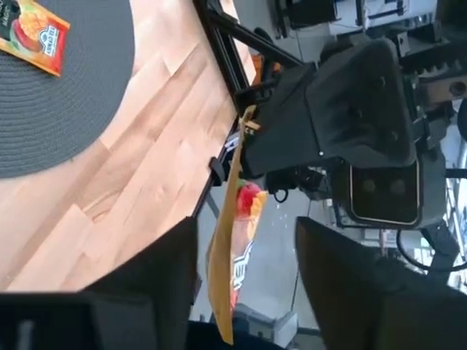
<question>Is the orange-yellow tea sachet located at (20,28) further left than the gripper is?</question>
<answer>Yes</answer>
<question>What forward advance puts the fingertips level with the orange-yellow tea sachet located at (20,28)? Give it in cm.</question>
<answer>Roughly 23.1 cm</answer>
